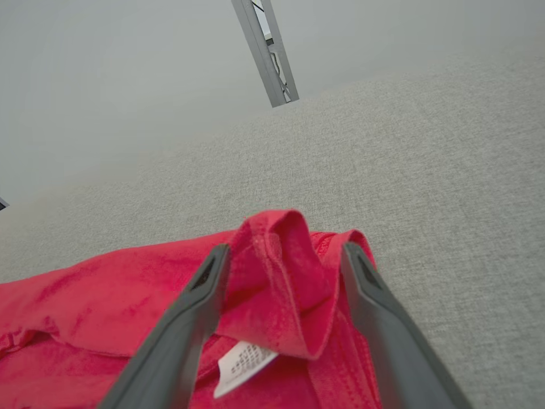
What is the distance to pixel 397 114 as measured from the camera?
0.247 m

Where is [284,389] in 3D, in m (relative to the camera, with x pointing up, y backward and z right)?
(-0.076, -0.108, 0.004)

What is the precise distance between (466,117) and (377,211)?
0.117m

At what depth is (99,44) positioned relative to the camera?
630 millimetres

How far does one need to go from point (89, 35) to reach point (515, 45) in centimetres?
74.9

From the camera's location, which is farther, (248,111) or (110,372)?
(248,111)

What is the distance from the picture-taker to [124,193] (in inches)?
12.56

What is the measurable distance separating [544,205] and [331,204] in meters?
0.111

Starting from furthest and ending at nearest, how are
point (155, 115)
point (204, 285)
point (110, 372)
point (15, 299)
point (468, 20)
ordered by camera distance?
point (155, 115) > point (468, 20) > point (15, 299) > point (110, 372) > point (204, 285)

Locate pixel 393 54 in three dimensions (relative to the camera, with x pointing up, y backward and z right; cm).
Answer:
(31.4, -59.8, 25.2)

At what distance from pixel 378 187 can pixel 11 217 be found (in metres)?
0.539

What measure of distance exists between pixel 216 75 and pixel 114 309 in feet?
1.978

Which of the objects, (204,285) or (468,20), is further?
(468,20)

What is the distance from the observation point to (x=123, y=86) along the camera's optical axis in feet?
2.247

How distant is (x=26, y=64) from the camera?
0.668m

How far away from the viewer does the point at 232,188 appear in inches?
9.49

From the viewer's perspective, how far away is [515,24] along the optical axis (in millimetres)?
534

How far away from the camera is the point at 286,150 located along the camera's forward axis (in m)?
0.260

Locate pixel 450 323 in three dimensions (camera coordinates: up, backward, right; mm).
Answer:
(-50, -111, 75)

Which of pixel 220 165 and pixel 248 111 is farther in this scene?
pixel 248 111

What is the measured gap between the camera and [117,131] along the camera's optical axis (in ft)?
2.503

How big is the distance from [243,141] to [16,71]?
0.724 metres

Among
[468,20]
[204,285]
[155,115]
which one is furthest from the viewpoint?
[155,115]
